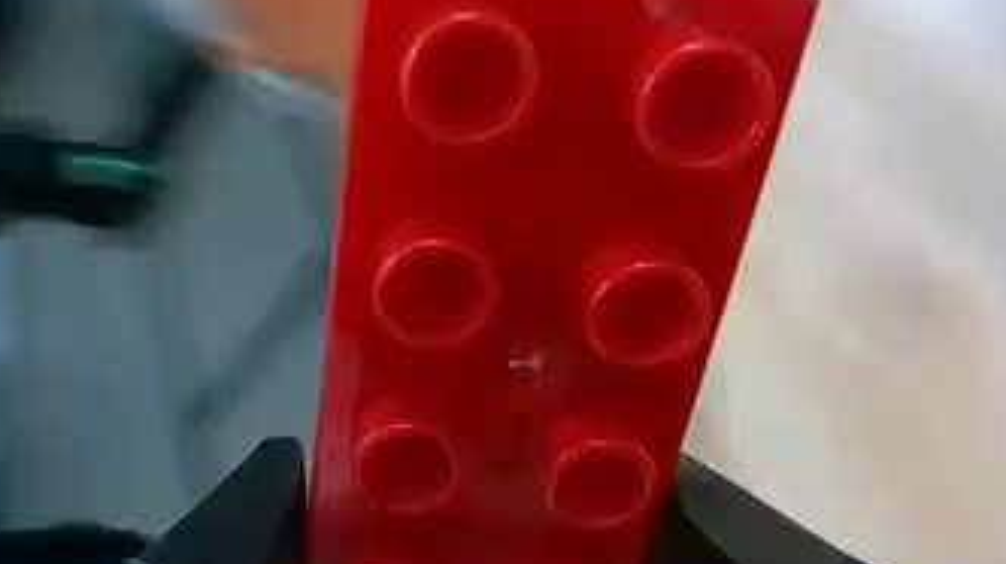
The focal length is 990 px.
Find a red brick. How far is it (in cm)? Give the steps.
Location: (540, 280)
Edges: (335, 271), (720, 321)
Apparent size = √((720 - 335)² + (321 - 271)²) = 388 px
Physical size ≈ 3.0 cm
Distance from the camera = focal length × physical size / apparent size = 990 × 3.0 / 388 = 7.7 cm
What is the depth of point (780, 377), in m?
0.324
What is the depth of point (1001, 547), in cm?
26.6
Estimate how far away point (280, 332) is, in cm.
221.7
